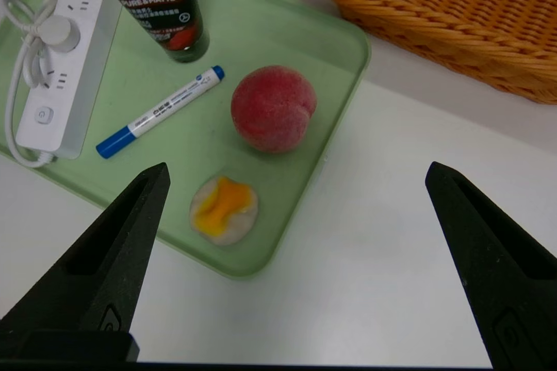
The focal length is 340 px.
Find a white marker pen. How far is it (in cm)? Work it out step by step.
Location: (209, 79)
Edge pixels: (99, 153), (222, 69)
Span in pixels = √((222 − 99)² + (153 − 69)²) = 149 px
Physical span ≈ 14.5 cm
Distance = focal length × physical span ÷ span in pixels = 340 × 14.5 ÷ 149 = 33.1 cm
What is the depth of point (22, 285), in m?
0.326
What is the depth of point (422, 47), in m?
0.311
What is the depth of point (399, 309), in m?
0.290
